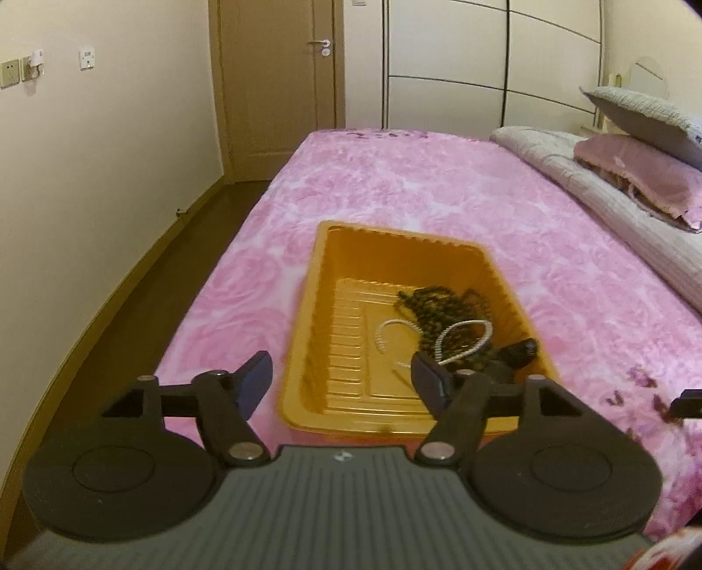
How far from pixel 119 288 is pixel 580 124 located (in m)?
3.152

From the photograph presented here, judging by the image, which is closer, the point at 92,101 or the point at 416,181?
the point at 416,181

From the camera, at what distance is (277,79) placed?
1.830 meters

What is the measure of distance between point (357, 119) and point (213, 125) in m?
0.974

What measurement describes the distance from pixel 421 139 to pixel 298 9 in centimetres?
137.6

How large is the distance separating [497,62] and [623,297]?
2.092 metres

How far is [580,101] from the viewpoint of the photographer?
68.48 inches

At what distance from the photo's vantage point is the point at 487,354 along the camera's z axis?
0.236 metres

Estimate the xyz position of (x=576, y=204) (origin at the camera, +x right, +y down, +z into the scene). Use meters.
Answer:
(0.628, -0.199, 0.704)

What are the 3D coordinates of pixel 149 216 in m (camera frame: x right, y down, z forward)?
(-0.944, -0.299, 1.375)

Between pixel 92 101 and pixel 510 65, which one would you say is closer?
pixel 92 101

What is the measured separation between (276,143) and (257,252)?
191.3cm

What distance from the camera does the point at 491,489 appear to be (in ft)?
0.147

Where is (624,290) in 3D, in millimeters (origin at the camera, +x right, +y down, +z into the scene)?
(478, 21, 403)

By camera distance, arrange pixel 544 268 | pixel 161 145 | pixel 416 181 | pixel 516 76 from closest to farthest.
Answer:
pixel 544 268
pixel 416 181
pixel 161 145
pixel 516 76

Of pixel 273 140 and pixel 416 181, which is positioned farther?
pixel 273 140

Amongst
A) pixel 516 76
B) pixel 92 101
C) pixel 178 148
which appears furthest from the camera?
pixel 516 76

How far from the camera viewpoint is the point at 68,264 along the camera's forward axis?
0.854 m

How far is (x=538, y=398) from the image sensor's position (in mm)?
73

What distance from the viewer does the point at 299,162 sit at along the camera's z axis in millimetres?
809

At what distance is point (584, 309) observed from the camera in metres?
0.366

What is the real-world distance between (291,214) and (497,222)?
1.290ft

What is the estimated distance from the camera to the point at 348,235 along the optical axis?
1.203 ft
